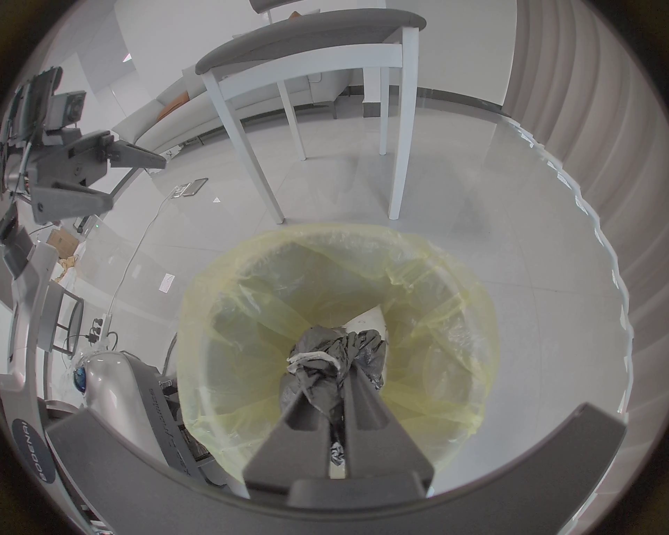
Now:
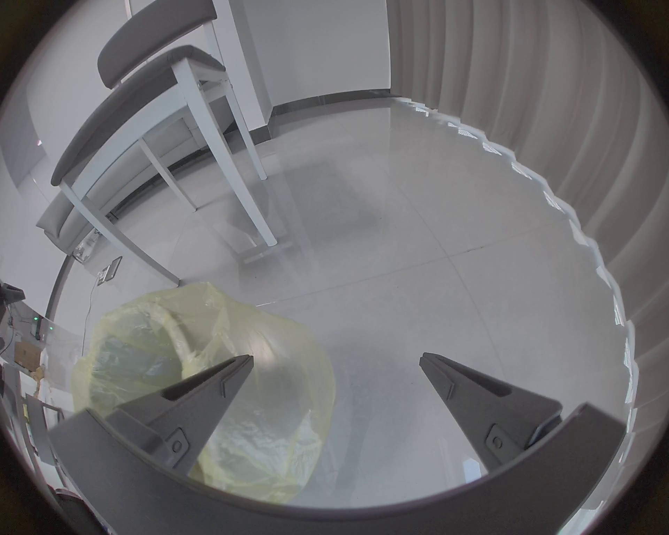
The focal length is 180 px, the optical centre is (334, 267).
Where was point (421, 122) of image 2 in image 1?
[524, 150]
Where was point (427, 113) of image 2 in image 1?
[531, 144]
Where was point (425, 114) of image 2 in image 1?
[530, 144]
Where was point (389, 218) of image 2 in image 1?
[495, 234]
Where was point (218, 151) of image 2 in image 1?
[404, 122]
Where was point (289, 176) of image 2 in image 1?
[407, 160]
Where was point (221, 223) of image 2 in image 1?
[336, 180]
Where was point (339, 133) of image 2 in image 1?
[453, 135]
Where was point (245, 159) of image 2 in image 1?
[356, 127]
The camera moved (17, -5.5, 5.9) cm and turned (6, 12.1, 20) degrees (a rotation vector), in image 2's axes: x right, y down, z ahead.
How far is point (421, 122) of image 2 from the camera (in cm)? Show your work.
In image 1: (524, 150)
Lens distortion: too large to triangulate
Depth ≈ 84.8 cm
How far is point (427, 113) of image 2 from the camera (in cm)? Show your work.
In image 1: (531, 144)
Lens distortion: too large to triangulate
Depth ≈ 97.5 cm
